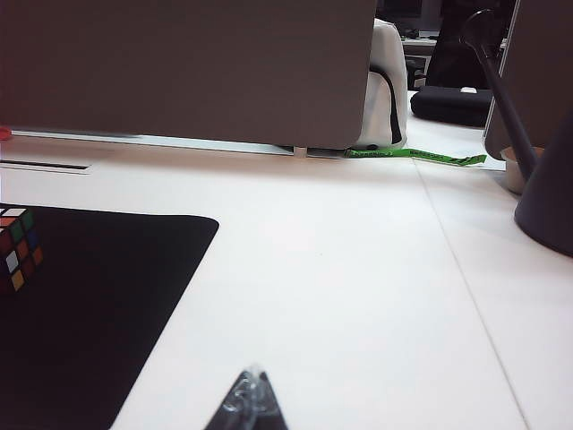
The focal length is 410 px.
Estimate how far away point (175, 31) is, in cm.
64.6
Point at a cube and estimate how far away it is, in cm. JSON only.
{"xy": [21, 251], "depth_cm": 36.8}
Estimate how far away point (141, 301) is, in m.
0.356
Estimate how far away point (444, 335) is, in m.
0.337
